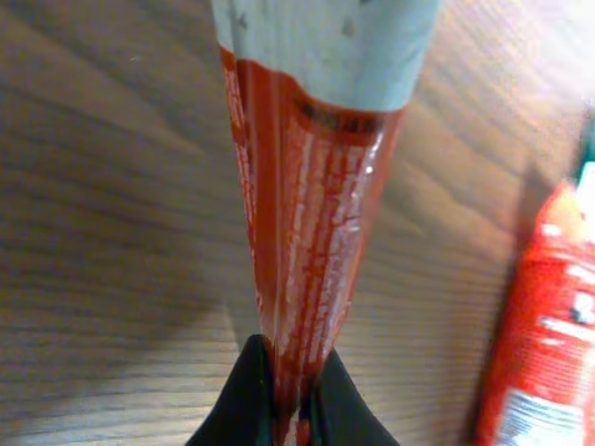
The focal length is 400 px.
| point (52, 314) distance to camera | 8.7 cm |
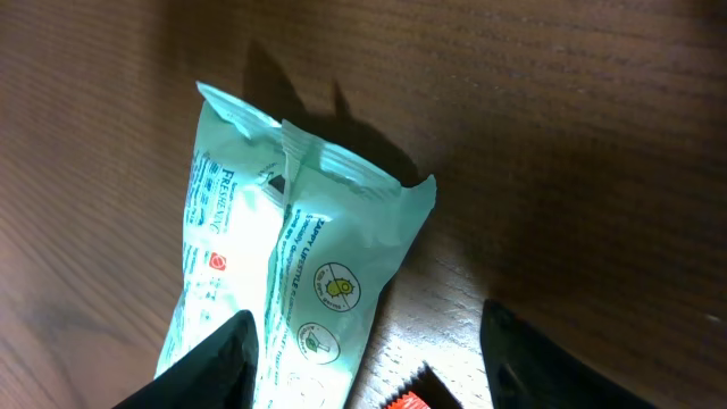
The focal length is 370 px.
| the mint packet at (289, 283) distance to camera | 9.6 cm |
